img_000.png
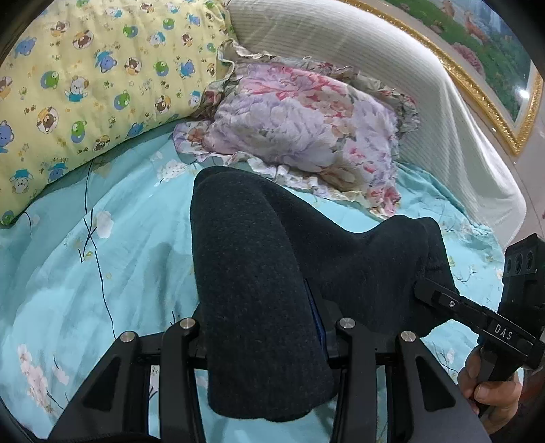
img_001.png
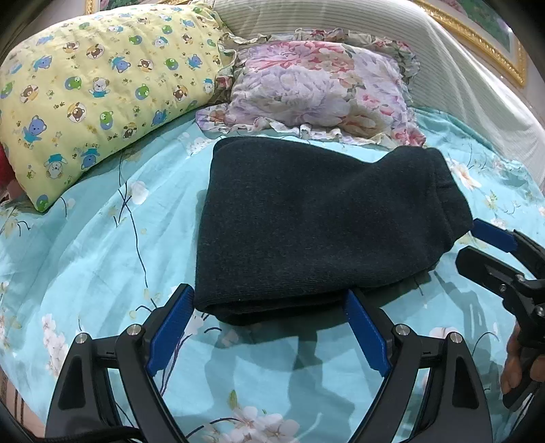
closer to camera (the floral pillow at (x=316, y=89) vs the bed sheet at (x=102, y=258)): The bed sheet
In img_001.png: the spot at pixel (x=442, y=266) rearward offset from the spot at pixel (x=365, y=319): 8.7cm
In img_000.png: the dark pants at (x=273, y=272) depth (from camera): 8.2cm
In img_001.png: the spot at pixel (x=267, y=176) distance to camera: 14.6cm
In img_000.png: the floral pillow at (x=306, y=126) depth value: 33.0cm
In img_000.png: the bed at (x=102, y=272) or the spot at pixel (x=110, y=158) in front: The bed at (x=102, y=272)
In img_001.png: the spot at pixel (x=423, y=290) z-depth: 15.6cm
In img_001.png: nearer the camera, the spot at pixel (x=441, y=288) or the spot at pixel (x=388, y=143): The spot at pixel (x=441, y=288)
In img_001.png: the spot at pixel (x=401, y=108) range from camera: 31.1cm
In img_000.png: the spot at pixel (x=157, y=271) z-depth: 19.6cm
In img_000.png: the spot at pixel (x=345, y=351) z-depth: 6.3cm
